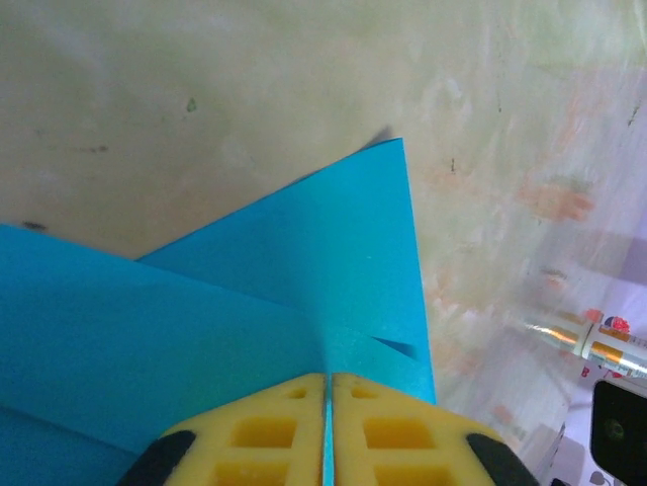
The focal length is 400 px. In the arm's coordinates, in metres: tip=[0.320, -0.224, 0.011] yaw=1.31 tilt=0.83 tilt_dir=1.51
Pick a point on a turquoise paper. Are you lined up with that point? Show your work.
Turquoise paper: pixel (253, 304)
Where the gripper would land if it went straight down: (328, 367)
Offset right in the picture ≈ -0.022 m
Offset up in the picture ≈ 0.026 m
Picture right, in the arm's axes = (cos(yaw), sin(yaw)) = (cos(1.31), sin(1.31)) = (0.258, 0.966)
Picture up, in the arm's axes = (-sin(yaw), cos(yaw)) = (-0.966, 0.258)
Move = offset right * picture right + offset up * picture up = -0.022 * (0.258, 0.966) + 0.026 * (-0.966, 0.258) = (-0.031, -0.015) m
New position = tip + move = (0.320, -0.224) + (-0.031, -0.015) = (0.289, -0.239) m
Distance to move = sqrt((-0.031)^2 + (-0.015)^2) = 0.034 m
Lined up (within 0.02 m)? 0.034 >= 0.02, so no
